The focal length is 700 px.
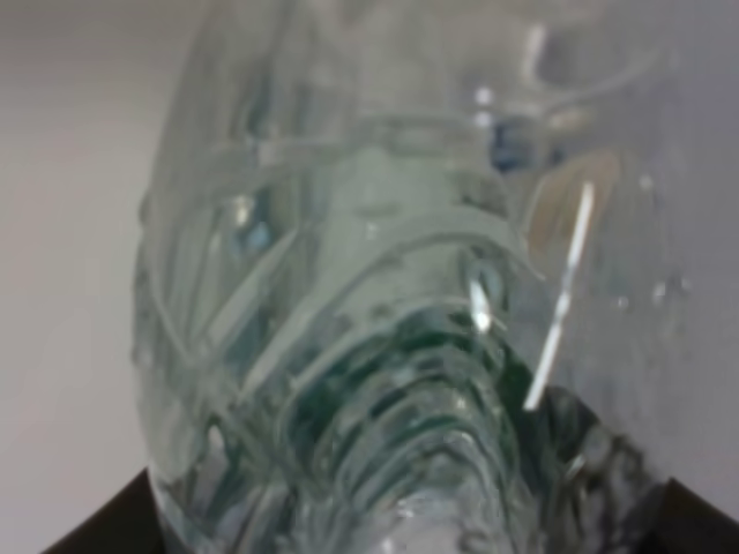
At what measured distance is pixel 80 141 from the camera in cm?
18.2

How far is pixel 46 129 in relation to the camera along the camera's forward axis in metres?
0.18

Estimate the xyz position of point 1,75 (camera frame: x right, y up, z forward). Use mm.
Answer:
(-86, 47, 165)

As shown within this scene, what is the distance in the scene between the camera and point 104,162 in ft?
0.62

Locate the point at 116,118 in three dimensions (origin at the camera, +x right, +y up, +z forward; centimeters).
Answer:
(-6.7, 4.2, 18.7)

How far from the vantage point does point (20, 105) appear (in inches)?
6.69

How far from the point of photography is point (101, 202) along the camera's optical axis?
0.19m

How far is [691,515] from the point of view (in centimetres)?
9.0

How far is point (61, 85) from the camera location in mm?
175

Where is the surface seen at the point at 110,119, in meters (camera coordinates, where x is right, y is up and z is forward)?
(-0.069, 0.041, 0.186)

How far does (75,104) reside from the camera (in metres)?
0.18

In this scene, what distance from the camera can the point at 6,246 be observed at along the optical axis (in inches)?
6.98
